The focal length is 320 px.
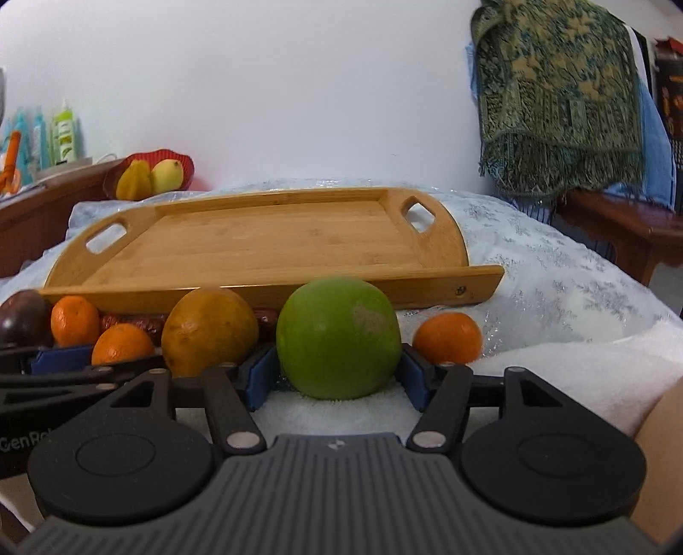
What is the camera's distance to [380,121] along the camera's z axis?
26.90 inches

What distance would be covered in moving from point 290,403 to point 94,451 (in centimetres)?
8.3

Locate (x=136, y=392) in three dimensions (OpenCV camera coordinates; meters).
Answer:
(-0.057, 0.034, 0.072)

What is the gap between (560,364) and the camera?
0.110m

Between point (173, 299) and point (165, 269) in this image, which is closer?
point (173, 299)

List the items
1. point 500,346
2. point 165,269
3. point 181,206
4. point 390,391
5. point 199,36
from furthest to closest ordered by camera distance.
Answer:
point 199,36 → point 181,206 → point 165,269 → point 500,346 → point 390,391

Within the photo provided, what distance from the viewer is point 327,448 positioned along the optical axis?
0.055m

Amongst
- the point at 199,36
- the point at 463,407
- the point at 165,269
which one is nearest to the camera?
the point at 463,407

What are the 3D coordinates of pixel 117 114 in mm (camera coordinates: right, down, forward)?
(-599, -430, 629)

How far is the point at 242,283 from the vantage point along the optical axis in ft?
0.577

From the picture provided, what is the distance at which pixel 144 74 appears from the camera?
1.943 feet

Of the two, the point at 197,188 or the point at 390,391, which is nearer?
the point at 390,391

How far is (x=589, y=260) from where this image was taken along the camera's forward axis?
282 mm

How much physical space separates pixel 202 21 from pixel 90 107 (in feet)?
1.329

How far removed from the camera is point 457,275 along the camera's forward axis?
181 millimetres

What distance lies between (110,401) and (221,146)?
29.67 inches

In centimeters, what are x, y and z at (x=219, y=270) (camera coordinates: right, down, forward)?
(-9.1, -0.2, 23.2)

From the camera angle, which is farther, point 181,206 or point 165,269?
point 181,206

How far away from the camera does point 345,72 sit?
2.077 feet

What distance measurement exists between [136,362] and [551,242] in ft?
1.332

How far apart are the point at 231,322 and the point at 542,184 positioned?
71.7 cm

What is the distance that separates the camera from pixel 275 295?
0.179m

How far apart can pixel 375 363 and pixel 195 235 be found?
269 mm
